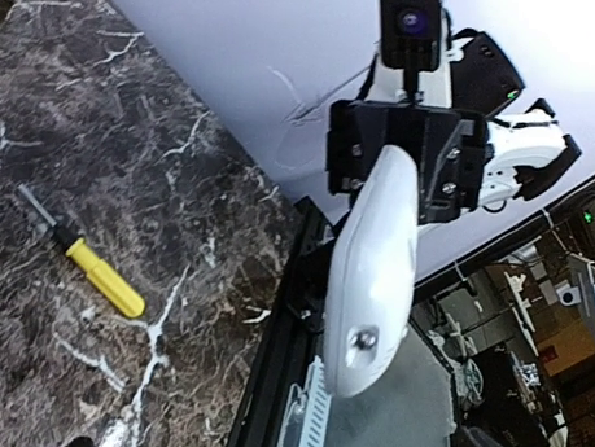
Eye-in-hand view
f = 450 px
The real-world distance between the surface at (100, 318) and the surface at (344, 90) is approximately 55.2cm.
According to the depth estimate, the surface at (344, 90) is 72.5cm from the camera.
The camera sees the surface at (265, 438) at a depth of 40.6cm.
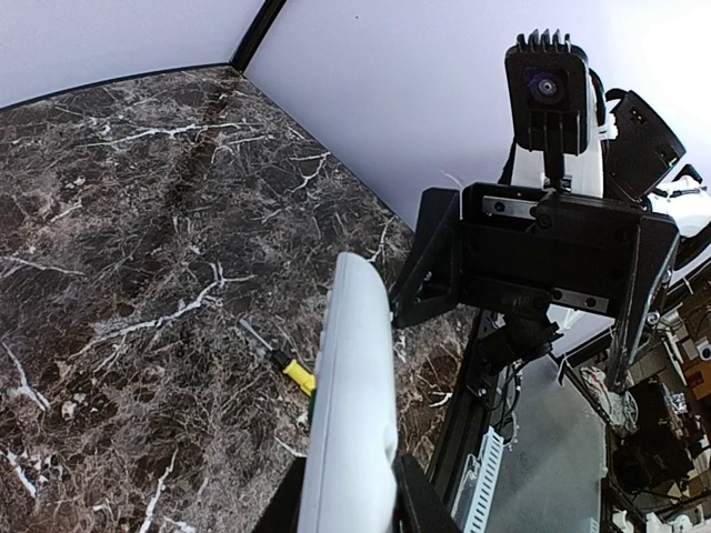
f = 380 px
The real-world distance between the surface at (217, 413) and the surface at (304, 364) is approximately 11.8cm.
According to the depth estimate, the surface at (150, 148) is 44.8cm from the camera.
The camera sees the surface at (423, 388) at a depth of 49.3cm.
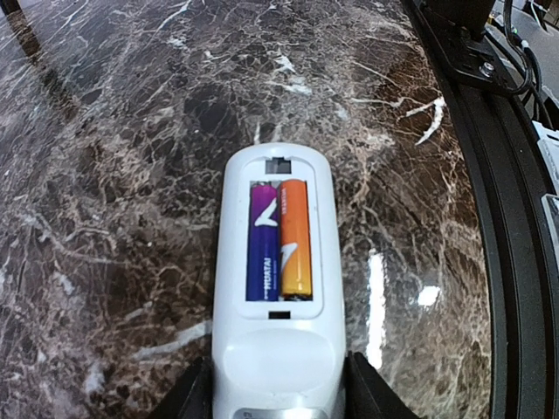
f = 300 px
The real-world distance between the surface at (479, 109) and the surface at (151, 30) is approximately 26.8cm.
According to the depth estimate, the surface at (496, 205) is 13.2cm from the camera.
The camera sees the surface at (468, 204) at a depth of 13.2cm.
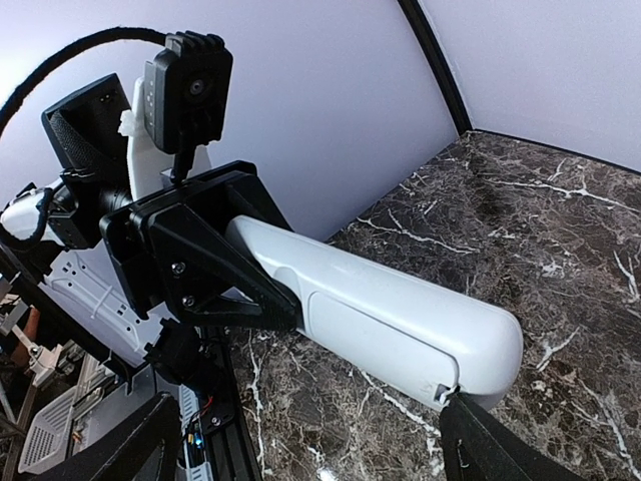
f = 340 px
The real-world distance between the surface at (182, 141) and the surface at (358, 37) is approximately 61.8cm.
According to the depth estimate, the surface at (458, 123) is 75.2cm from the camera.
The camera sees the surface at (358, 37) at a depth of 61.5cm.
